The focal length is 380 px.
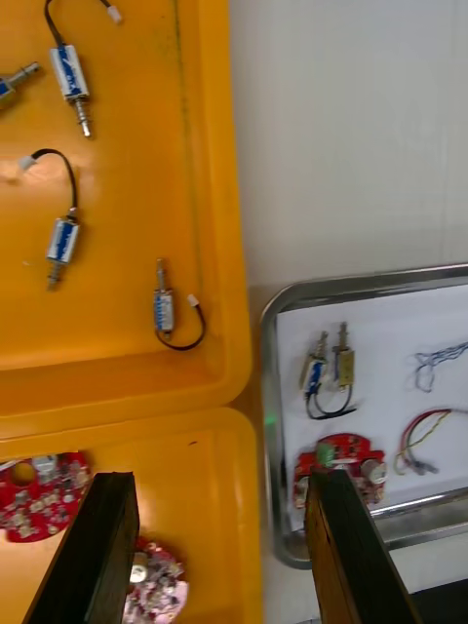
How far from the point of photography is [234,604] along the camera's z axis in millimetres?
332

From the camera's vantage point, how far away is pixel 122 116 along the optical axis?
0.26m

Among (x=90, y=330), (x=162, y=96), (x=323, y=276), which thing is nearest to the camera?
(x=162, y=96)

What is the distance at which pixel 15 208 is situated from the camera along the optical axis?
0.26 metres

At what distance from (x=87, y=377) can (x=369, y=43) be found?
31.8 centimetres

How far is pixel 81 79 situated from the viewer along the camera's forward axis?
239 mm

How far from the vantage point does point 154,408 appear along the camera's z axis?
0.782ft

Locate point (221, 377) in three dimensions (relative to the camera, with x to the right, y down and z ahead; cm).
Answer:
(-0.2, 4.8, 24.3)

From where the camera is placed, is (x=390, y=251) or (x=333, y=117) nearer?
(x=333, y=117)

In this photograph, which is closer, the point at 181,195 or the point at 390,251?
the point at 181,195

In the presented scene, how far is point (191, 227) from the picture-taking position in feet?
0.93

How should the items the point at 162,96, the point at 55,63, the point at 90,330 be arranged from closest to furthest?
the point at 55,63, the point at 162,96, the point at 90,330

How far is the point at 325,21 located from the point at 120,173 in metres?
0.18

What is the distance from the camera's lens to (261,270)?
301mm

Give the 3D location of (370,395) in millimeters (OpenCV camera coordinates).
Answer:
(129, 83, 340)

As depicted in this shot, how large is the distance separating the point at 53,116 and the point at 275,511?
35.4cm

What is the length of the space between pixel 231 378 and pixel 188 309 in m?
0.07

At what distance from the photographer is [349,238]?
30.9 centimetres

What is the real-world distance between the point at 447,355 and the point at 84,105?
358 millimetres

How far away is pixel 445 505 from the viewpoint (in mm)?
368

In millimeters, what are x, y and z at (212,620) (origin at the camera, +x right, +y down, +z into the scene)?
(-12, 302, 359)

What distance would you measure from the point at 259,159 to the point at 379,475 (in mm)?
286

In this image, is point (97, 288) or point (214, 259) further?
point (97, 288)
